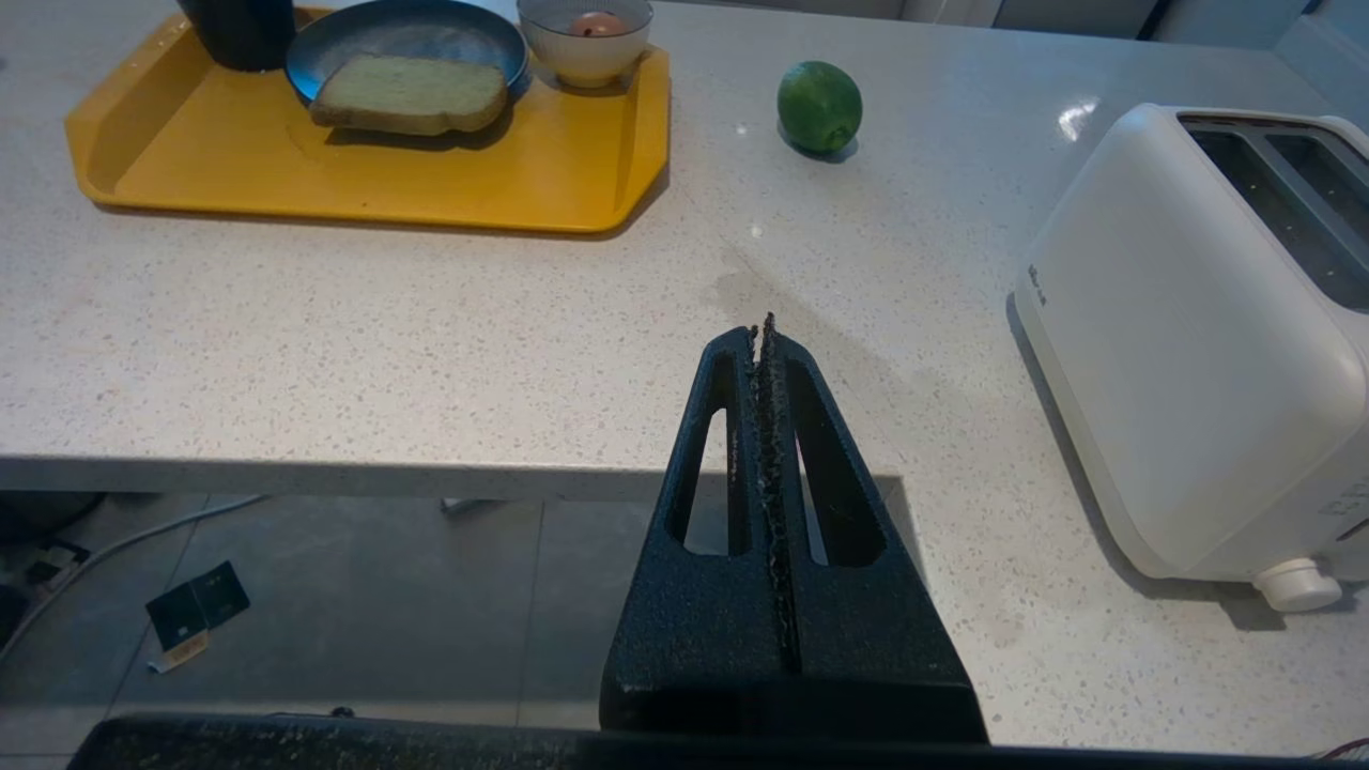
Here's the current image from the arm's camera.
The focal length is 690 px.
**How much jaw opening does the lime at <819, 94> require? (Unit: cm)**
6.8

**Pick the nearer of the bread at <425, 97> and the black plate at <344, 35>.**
bread

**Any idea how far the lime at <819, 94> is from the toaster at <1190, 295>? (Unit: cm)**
33.1

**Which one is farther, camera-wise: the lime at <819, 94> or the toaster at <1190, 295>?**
lime

